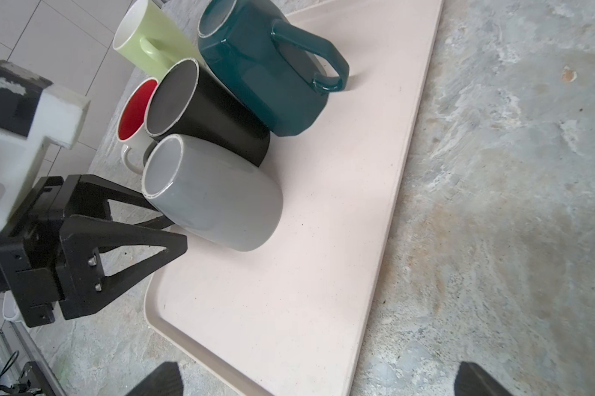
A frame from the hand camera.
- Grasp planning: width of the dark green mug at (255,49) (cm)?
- 7.8 centimeters
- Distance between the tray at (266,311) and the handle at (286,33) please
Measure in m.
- 0.224 meters
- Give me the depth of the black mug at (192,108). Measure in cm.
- 25.8 centimeters
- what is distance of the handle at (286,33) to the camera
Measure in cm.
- 23.7 centimeters
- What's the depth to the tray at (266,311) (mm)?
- 262 millimeters
